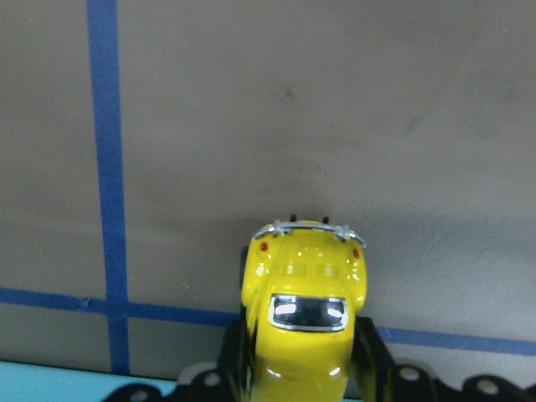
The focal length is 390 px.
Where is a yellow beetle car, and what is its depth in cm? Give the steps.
Location: (304, 284)
Edge pixels: (244, 309), (358, 309)
Size in pixels = 358 − 244 = 114 px
Physical size ≈ 4.2 cm
Depth = focal length × physical size ÷ size in pixels = 390 × 4.2 ÷ 114 = 14.4 cm
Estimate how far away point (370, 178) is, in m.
0.161
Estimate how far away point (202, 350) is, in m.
0.207
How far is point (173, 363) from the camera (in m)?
0.212
